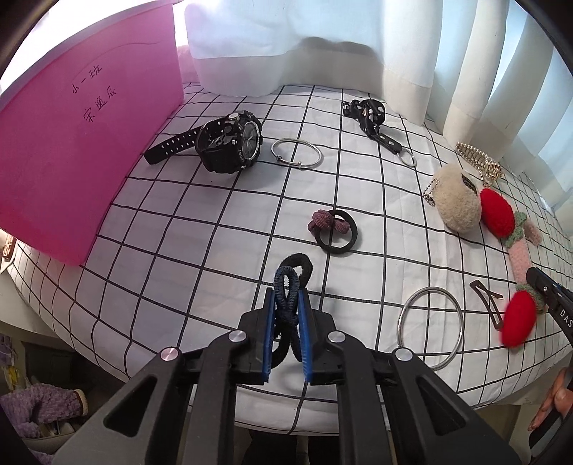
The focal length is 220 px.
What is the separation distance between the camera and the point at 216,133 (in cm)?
20.8

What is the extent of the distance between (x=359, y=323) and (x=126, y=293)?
0.192m

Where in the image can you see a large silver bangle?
(432, 326)

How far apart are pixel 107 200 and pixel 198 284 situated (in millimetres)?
151

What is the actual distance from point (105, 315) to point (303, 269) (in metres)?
0.181

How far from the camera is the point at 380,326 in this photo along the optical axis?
14.5cm

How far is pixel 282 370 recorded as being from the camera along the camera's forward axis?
0.131m

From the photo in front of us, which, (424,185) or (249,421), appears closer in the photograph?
(249,421)

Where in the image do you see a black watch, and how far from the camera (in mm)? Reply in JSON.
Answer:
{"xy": [229, 143], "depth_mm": 165}

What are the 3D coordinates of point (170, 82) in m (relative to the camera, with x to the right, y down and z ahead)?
(-0.163, -0.220, 0.217)

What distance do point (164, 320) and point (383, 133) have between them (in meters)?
0.312

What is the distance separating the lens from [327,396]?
12.2 centimetres

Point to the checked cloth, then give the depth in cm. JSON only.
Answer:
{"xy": [201, 229], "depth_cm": 17.7}

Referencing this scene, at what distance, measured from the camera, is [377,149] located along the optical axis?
22.5cm

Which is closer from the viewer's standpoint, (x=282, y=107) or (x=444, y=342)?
(x=444, y=342)

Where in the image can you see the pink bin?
(75, 143)

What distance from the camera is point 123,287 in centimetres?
15.1

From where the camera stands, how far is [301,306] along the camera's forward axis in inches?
3.84

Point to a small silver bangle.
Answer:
(296, 153)

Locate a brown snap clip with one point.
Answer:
(489,302)

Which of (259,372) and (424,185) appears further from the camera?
(424,185)

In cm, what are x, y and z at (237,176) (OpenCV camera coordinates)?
(-4.8, -6.0, 20.2)

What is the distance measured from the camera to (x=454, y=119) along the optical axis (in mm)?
213
